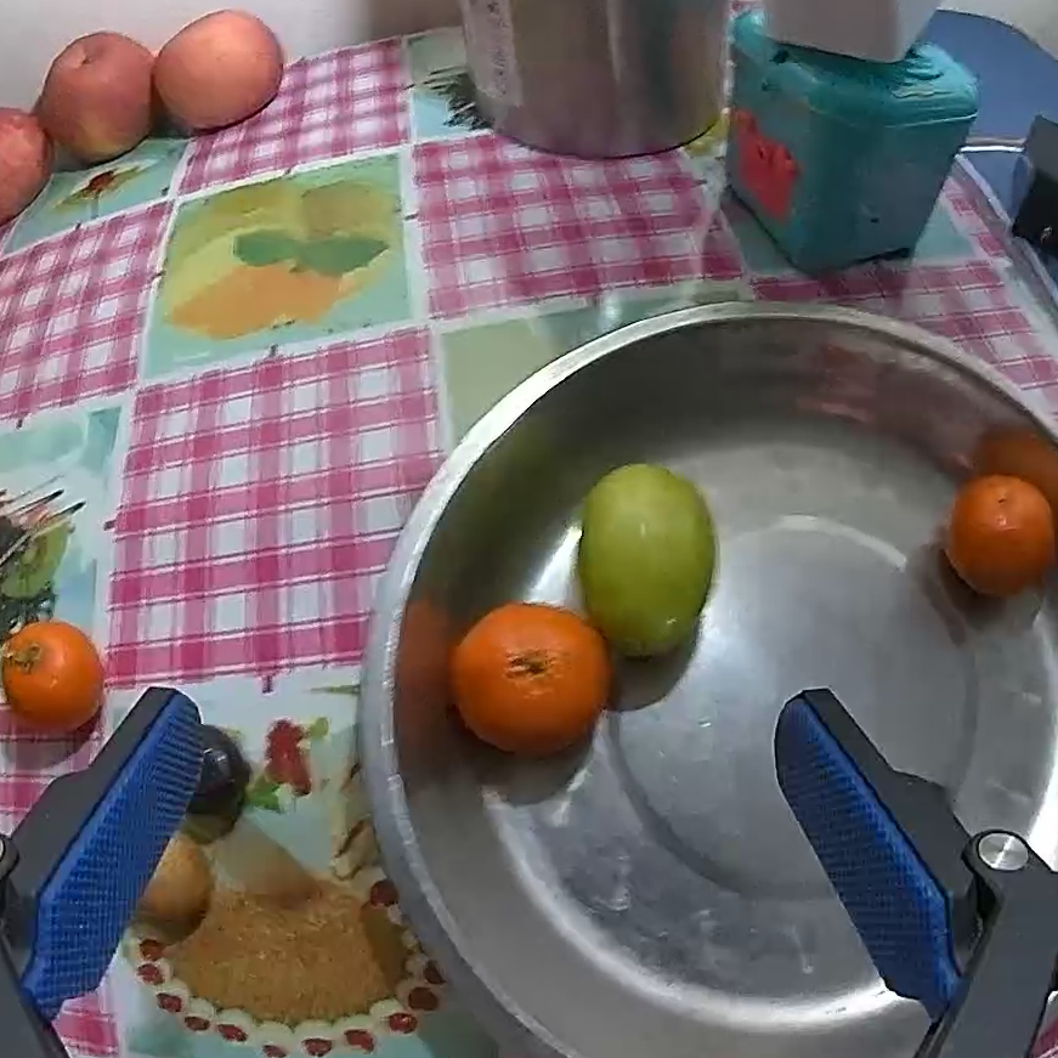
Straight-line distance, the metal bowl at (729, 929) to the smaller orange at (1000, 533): 13 cm.
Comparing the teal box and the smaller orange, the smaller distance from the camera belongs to the smaller orange.
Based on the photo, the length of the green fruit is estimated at 5 cm.
